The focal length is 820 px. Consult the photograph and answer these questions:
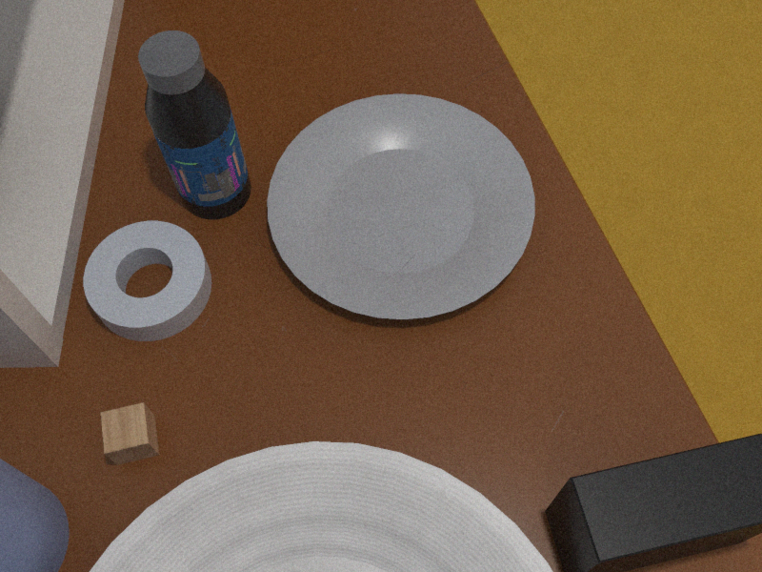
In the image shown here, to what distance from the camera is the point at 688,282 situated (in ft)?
4.23

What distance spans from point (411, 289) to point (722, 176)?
1089 millimetres

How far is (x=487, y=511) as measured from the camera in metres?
0.40

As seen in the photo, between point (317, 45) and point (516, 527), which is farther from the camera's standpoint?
point (317, 45)

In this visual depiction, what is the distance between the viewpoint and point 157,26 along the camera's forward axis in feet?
1.88

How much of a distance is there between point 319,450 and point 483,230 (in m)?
0.16

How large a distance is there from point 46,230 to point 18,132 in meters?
0.08

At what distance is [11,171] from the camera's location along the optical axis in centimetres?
49.6

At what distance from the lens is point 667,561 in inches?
15.85

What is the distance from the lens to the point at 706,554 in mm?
404

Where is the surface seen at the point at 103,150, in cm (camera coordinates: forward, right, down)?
(52.3, -17.7, -8.7)

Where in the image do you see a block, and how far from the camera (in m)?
(130, 434), 0.414 m

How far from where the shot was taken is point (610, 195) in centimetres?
136.5

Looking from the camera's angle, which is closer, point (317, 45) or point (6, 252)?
point (6, 252)

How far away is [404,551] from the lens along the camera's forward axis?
39.9cm

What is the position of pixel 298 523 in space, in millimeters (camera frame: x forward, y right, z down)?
(405, -41, 117)

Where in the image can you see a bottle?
(193, 126)

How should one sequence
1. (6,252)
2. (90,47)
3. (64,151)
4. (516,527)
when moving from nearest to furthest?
1. (516,527)
2. (6,252)
3. (64,151)
4. (90,47)

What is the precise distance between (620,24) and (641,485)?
136.5cm
